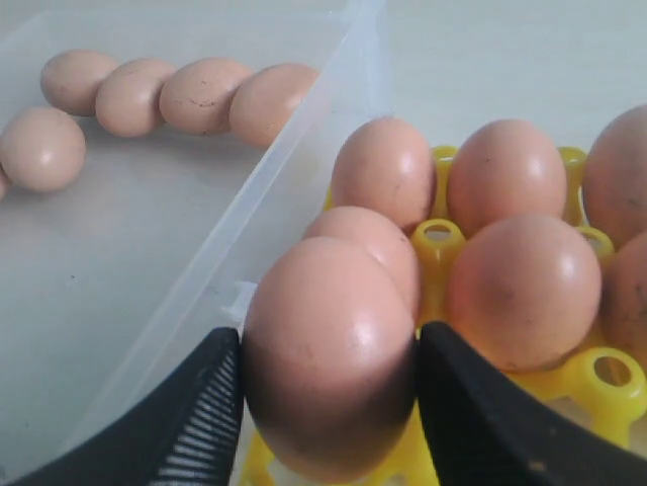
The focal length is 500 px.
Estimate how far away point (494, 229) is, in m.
0.15
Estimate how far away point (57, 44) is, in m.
0.35
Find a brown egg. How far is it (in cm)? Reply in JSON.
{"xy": [329, 341], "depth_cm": 9.9}
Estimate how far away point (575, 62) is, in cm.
32.1
